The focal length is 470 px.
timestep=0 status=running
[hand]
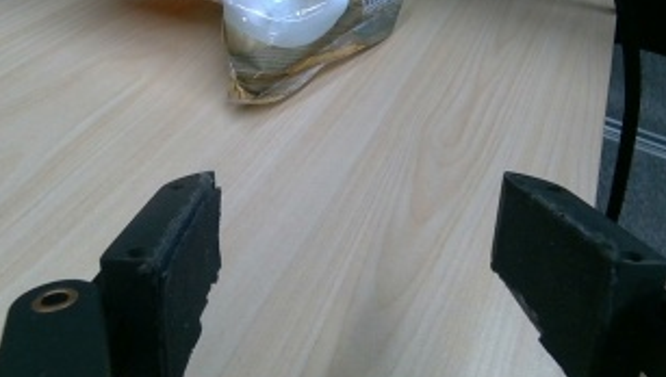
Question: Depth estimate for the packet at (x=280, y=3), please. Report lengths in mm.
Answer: 243

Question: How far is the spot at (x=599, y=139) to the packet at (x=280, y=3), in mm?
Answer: 181

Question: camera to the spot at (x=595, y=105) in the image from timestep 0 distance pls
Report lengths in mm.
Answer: 267

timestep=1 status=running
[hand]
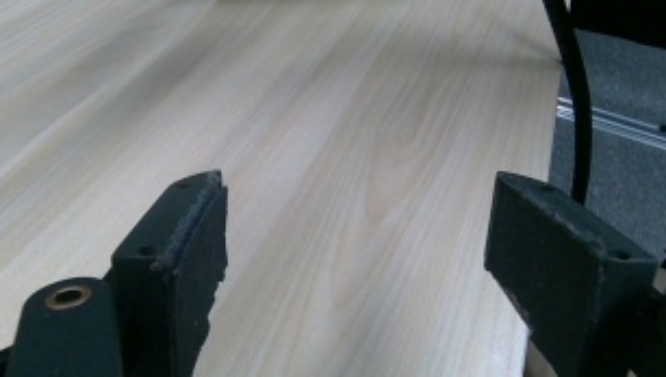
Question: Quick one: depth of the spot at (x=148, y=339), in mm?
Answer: 70

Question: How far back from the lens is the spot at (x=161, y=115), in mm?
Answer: 234

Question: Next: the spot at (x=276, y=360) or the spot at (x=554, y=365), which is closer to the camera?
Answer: spot at (x=554, y=365)

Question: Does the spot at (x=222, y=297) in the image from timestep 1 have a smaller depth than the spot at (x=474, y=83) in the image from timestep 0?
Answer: yes

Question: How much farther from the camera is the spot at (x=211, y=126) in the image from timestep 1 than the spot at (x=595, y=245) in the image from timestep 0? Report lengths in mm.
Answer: 158

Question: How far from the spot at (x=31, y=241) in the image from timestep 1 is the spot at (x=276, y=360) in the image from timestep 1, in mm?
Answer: 109

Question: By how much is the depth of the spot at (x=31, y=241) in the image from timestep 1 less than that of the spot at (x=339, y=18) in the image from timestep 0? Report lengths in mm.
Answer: 77

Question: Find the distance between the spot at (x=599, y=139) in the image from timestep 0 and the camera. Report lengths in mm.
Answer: 248

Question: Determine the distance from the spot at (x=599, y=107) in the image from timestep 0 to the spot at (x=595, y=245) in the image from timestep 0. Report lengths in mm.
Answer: 226

